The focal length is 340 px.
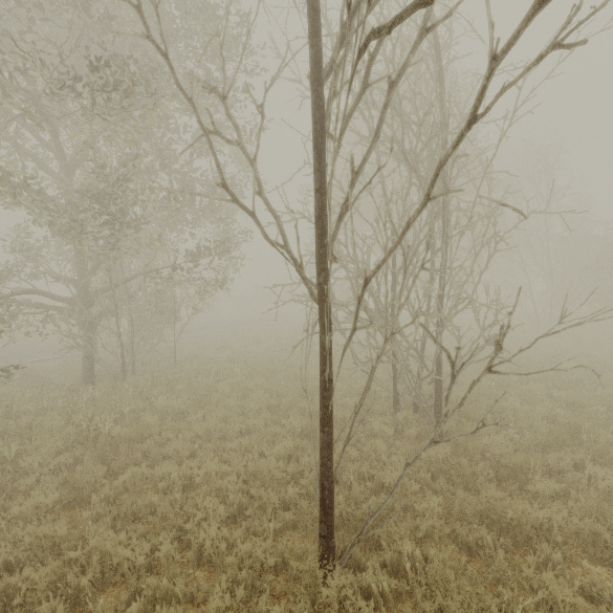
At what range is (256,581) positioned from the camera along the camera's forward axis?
12.9 feet

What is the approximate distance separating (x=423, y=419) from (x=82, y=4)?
40.7ft

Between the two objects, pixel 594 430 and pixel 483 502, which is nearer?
pixel 483 502

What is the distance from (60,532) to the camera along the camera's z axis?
4.33 meters

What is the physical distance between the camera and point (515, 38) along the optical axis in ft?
4.79

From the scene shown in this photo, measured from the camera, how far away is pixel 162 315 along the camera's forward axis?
13.7 meters

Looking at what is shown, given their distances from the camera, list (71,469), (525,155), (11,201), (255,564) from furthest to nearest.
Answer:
(525,155) > (11,201) > (71,469) > (255,564)

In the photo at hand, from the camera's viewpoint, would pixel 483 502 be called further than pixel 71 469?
No

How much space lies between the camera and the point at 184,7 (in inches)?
387

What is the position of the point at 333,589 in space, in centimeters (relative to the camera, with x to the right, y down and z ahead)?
(28, 295, 340)

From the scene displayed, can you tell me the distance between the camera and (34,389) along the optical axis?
33.9ft

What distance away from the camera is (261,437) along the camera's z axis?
281 inches

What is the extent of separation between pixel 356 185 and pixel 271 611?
60.2ft

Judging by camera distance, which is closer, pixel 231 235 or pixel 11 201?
pixel 11 201

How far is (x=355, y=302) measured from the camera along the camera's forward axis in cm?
835

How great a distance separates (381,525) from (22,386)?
14.2 metres

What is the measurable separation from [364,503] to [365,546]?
2.19ft

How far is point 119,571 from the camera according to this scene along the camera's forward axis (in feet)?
13.1

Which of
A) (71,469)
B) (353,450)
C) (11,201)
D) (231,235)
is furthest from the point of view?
(231,235)

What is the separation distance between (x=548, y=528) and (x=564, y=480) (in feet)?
4.54

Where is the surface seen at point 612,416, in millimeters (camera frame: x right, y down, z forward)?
(7550, 2734, 8288)

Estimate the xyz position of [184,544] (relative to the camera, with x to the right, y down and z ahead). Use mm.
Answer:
(-1745, 3416, 4679)
